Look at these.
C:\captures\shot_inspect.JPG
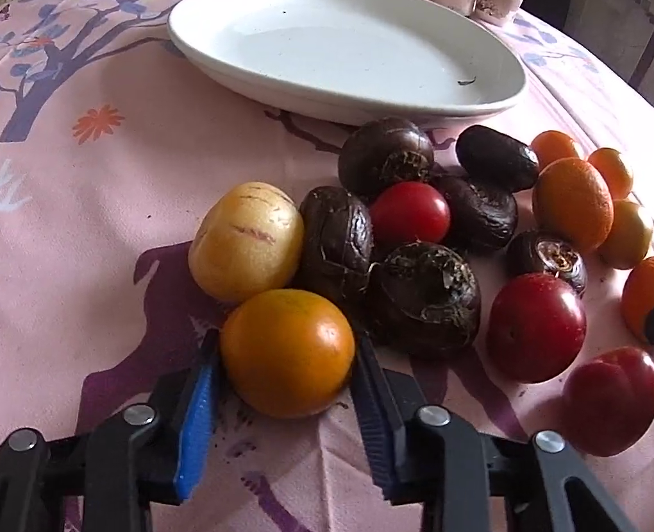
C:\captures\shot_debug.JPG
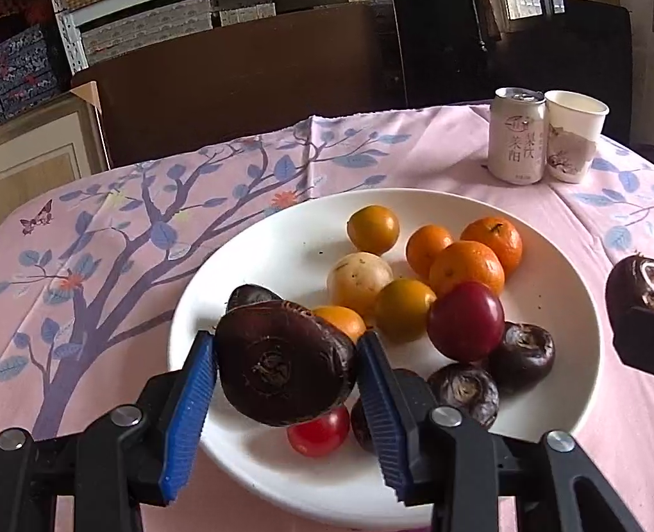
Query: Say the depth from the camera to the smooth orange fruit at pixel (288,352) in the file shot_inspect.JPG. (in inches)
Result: Roughly 3.8 inches.
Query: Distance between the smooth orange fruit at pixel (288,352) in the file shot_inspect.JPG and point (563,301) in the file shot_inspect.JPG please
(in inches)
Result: It comes to 3.6 inches.
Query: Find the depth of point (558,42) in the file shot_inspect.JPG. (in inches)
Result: That's 15.3 inches.
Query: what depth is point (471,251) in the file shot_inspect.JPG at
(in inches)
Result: Its depth is about 6.5 inches.
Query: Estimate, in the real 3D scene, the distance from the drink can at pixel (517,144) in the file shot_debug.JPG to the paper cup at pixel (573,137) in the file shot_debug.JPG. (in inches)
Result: Approximately 2.6 inches.
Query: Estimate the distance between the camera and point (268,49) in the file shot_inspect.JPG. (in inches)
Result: Roughly 9.7 inches from the viewpoint.
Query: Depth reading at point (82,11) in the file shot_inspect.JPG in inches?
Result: That's 11.6 inches.
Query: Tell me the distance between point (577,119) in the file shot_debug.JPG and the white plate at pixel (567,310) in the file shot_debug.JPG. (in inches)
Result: 8.5 inches
